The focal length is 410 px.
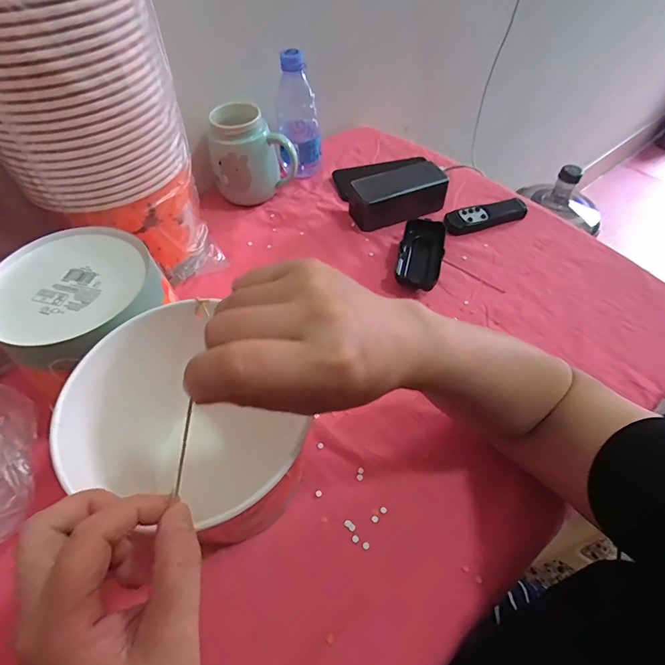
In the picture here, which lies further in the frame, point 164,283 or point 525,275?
point 525,275

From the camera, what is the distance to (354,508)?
13.98 inches

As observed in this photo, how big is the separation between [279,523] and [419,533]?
0.12 metres

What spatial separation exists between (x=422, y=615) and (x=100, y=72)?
48.2 centimetres

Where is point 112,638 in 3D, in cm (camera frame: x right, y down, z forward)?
(-8.9, 12.3, 16.7)

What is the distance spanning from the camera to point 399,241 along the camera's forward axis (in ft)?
1.81

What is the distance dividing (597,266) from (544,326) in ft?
0.45

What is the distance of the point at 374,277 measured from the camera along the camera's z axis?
524mm

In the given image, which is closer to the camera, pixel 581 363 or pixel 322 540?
pixel 322 540

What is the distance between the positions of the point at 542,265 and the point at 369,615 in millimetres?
448

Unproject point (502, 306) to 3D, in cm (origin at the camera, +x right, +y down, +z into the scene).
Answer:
(20.1, -3.0, 48.9)

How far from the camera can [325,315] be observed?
16.8cm

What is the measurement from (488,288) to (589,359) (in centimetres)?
13.4

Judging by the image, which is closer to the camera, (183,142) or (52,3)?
(52,3)

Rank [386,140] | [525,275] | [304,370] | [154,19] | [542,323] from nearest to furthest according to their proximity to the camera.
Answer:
[304,370] → [154,19] → [542,323] → [525,275] → [386,140]

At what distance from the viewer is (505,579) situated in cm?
32.1

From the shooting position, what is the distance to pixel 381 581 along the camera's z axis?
1.066ft

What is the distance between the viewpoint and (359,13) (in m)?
0.86

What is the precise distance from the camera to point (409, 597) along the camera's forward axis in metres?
0.32

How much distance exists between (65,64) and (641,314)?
62.1 centimetres

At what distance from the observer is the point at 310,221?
0.58 metres

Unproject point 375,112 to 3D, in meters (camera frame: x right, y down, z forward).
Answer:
(0.098, -0.498, 0.938)

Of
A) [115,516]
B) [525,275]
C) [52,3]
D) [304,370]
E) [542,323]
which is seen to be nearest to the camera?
[304,370]
